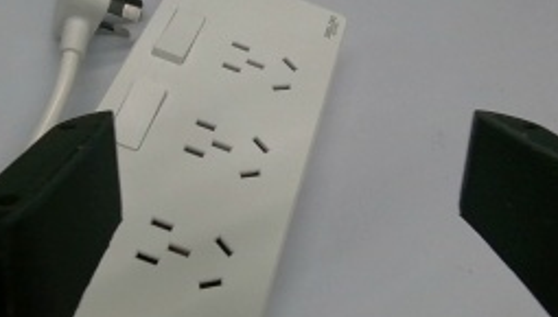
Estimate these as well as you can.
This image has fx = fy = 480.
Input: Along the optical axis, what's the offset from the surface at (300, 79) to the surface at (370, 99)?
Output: The surface at (370, 99) is 3.4 centimetres farther back.
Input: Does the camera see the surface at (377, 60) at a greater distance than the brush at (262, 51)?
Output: I don't see the brush anywhere in the frame.
